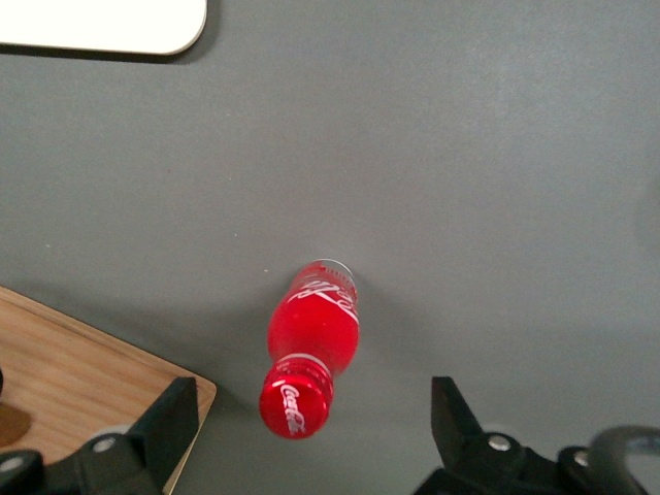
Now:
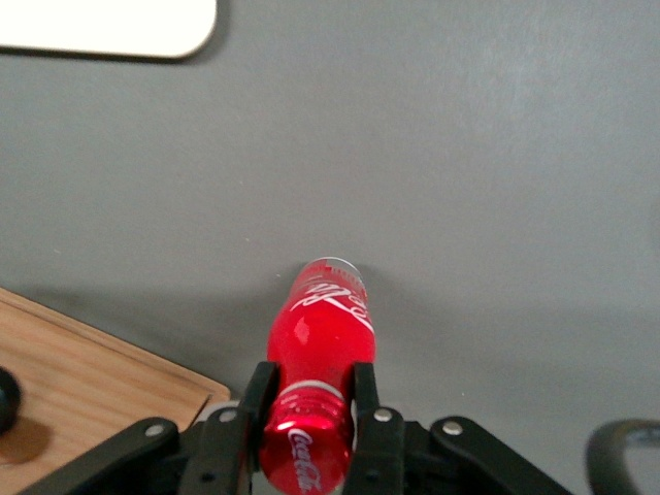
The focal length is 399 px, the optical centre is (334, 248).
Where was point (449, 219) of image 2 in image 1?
[435, 215]
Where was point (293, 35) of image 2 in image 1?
[281, 34]
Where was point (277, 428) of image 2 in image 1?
moved
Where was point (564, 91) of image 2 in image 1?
[548, 89]
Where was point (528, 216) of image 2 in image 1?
[514, 212]
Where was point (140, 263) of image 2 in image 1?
[129, 258]
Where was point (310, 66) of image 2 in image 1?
[298, 64]
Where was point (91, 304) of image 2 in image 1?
[80, 299]
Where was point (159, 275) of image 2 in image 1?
[148, 270]
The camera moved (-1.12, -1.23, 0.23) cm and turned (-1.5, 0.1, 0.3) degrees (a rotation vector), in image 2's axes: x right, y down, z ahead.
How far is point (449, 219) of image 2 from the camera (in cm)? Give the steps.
Match in image 1: (435, 215)
Lens distortion: small
Corrected for the turn = (435, 215) rotated by (1.5, -0.1, -0.3) degrees = (434, 204)
Shift in x = 434 - 449 = -15 px
Pixels from centre = 434 - 334 = 100 px
Depth = (focal length × move right - pixels from centre × move ahead) / shift = (399 × (-1.12) - 100 × 0.23) / (-15) = (-446.88 - 23) / (-15) = -469.88 / (-15) = 31.3 cm
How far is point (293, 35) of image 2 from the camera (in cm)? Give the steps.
Match in image 1: (281, 34)
Lens distortion: small
Corrected for the turn = (281, 34) rotated by (1.5, -0.1, -0.3) degrees = (278, 21)
Shift in x = 278 - 293 = -15 px
Pixels from centre = 278 - 334 = -56 px
Depth = (focal length × move right - pixels from centre × move ahead) / shift = (399 × (-1.12) - (-56) × 0.23) / (-15) = (-446.88 - (-12.88)) / (-15) = -434 / (-15) = 28.9 cm
